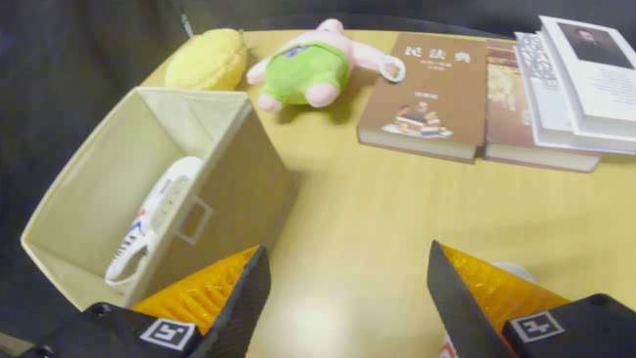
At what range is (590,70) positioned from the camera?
0.284 metres

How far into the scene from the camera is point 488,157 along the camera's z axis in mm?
375

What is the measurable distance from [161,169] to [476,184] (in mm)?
421

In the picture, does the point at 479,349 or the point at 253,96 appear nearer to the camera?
the point at 479,349

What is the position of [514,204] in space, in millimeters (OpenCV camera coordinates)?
(231, 44, 331)

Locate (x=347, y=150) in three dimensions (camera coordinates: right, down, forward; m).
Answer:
(0.041, -0.044, 0.438)

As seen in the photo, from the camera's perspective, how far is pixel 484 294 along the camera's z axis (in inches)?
3.76

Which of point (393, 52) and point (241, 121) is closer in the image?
point (241, 121)

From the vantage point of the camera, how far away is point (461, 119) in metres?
0.381

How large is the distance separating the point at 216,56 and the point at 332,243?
417 mm

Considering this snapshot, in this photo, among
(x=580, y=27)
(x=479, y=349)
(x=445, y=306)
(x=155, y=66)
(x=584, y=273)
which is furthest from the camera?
(x=155, y=66)

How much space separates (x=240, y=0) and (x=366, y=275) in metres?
0.854

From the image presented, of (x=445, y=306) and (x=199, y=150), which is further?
(x=199, y=150)

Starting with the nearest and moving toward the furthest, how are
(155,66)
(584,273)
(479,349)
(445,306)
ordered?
(479,349), (445,306), (584,273), (155,66)

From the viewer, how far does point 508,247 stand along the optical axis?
305mm

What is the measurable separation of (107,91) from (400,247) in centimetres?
84.7

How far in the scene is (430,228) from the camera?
1.137 ft

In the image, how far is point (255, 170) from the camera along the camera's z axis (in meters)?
0.325

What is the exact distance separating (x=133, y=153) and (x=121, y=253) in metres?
0.148

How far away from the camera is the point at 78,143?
66.2cm

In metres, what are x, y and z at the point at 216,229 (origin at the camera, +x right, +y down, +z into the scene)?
(-0.093, 0.055, 0.282)

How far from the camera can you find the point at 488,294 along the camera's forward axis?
95mm

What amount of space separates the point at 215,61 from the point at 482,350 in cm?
57.6
